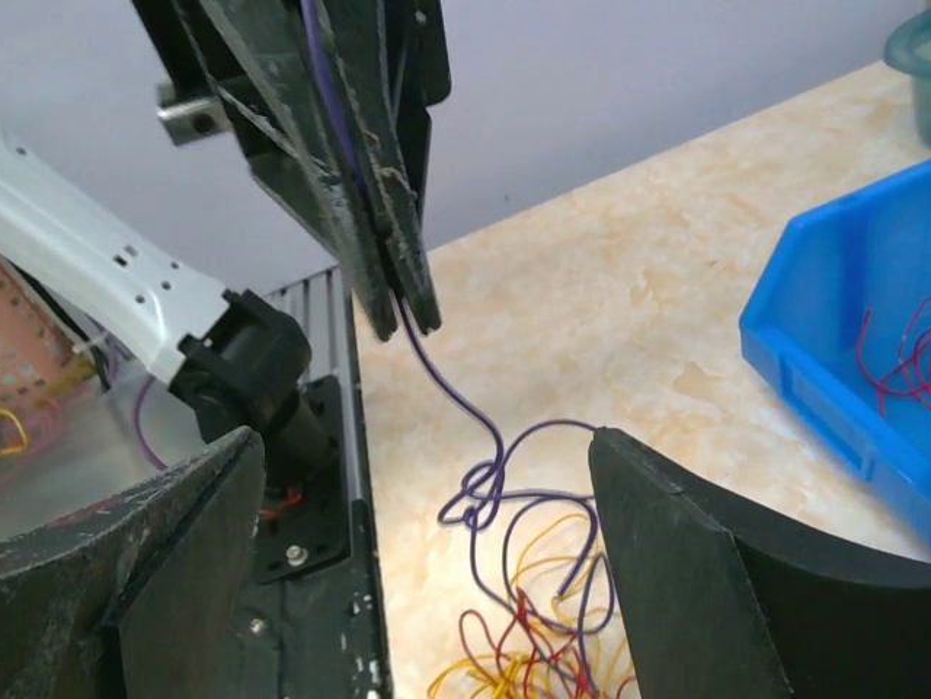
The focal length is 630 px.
| distance camera to the blue bin at pixel (889, 246) | 358mm |
| fingertip-to-blue bin at pixel (889, 246) lateral offset | right: 259mm |
